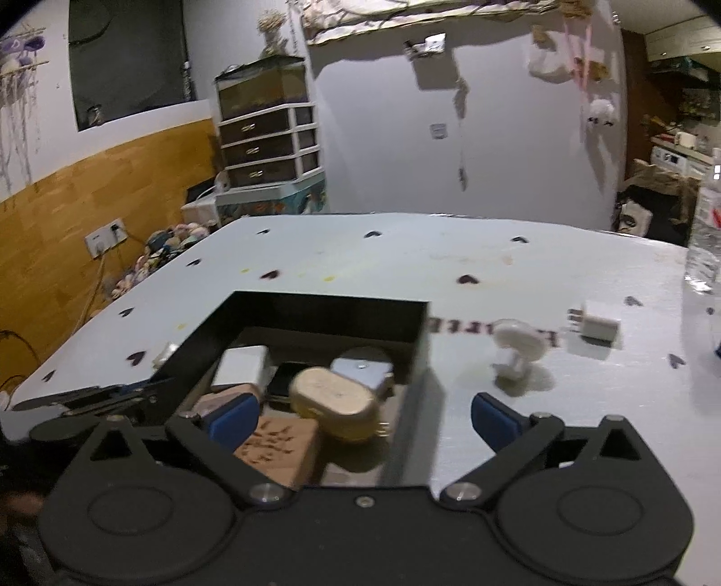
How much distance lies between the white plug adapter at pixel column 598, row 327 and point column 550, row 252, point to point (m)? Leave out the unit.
0.212
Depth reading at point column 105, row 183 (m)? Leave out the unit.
0.843
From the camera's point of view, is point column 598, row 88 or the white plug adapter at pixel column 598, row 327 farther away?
point column 598, row 88
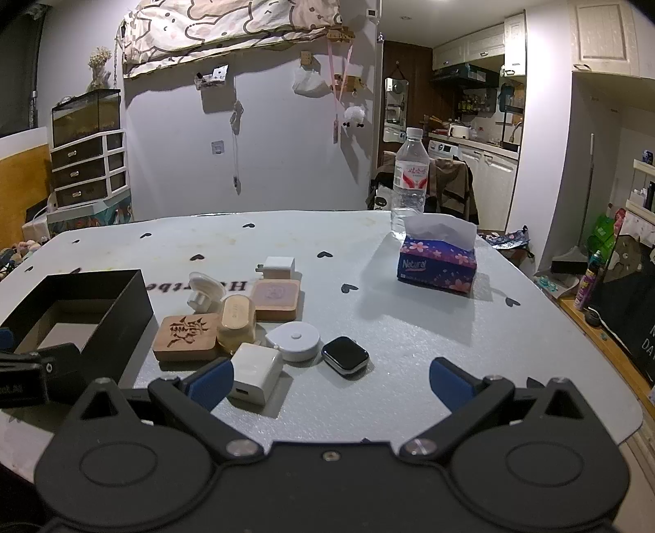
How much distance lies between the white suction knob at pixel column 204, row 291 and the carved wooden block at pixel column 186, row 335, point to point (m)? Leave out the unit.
0.076
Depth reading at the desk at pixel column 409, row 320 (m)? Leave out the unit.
0.367
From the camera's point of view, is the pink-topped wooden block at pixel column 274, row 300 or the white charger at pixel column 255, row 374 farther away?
pink-topped wooden block
